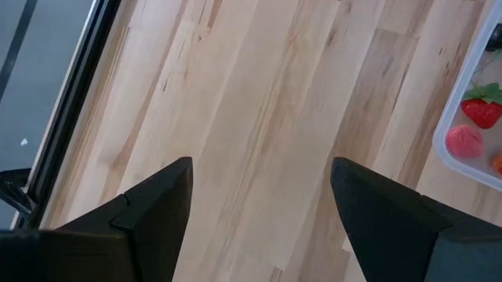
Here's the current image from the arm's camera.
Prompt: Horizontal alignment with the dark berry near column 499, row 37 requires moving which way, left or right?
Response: Right

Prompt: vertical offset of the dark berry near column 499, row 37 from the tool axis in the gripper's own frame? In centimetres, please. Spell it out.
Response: Up four centimetres

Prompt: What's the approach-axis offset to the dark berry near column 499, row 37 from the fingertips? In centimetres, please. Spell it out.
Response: Eighteen centimetres

